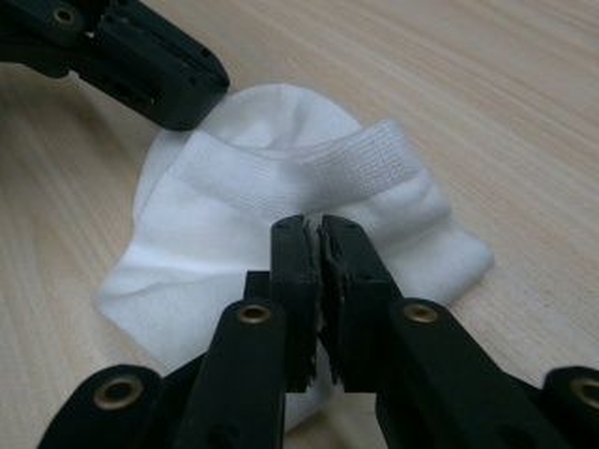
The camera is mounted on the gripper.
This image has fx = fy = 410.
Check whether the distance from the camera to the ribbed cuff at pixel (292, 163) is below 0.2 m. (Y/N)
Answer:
Y.
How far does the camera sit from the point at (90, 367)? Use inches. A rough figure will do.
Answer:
4
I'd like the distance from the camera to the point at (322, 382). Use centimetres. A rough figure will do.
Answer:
9
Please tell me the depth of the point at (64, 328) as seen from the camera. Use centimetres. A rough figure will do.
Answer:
11
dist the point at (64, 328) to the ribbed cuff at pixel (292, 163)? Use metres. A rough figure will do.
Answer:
0.08
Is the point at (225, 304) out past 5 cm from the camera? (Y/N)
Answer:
Y.
